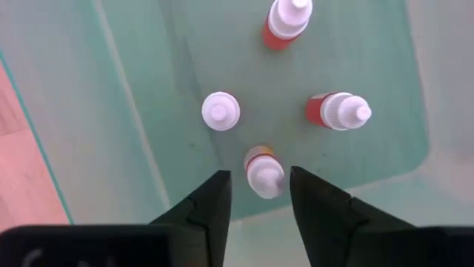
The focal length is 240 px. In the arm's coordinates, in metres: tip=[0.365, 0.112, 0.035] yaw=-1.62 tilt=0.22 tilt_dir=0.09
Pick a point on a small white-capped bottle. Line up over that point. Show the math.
Small white-capped bottle: pixel (264, 170)
Spot straight below the gripper: (261, 176)
Offset right in the image ≈ 0.001 m
Offset up in the image ≈ 0.003 m
Image right, in the arm's axes = (cos(yaw), sin(yaw)) = (cos(-1.62), sin(-1.62)) = (-0.049, -0.999)
Image up, in the arm's axes = (-sin(yaw), cos(yaw)) = (0.999, -0.049)
Move = offset right × image right + offset up × image up = 0.001 × (-0.049, -0.999) + 0.003 × (0.999, -0.049) = (0.003, -0.001) m
Target = tip + move = (0.365, 0.112) + (0.003, -0.001) = (0.368, 0.111) m
Distance to move = √(0.003² + (-0.001)²) = 0.003 m
Already lined up (within 0.02 m)? 0.003 < 0.02, so yes
